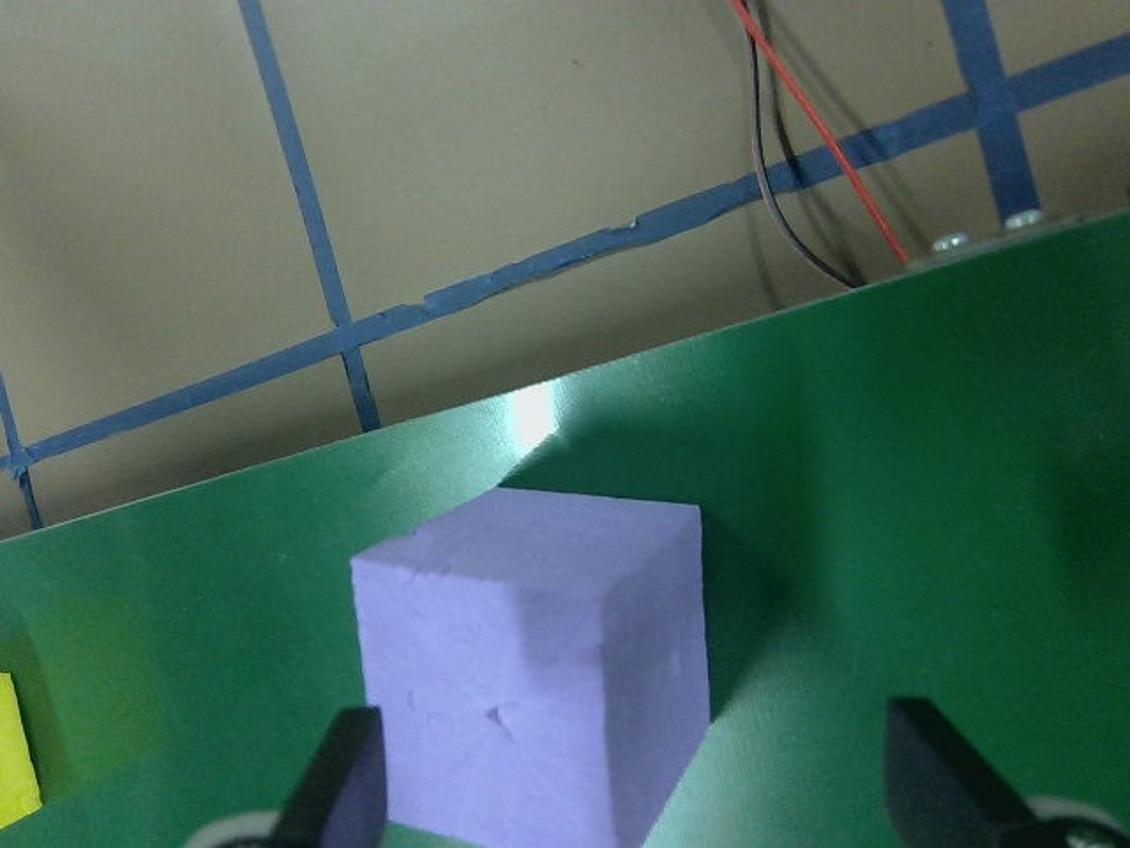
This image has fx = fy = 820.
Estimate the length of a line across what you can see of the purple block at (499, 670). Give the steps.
Actual span ≈ 8.2 cm
Edges: (363, 677), (705, 660)
Span in pixels = sqrt((705 - 363)^2 + (677 - 660)^2) = 342 px
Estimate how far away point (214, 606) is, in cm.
28.7
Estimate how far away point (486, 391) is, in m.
0.303
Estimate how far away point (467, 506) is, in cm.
21.6
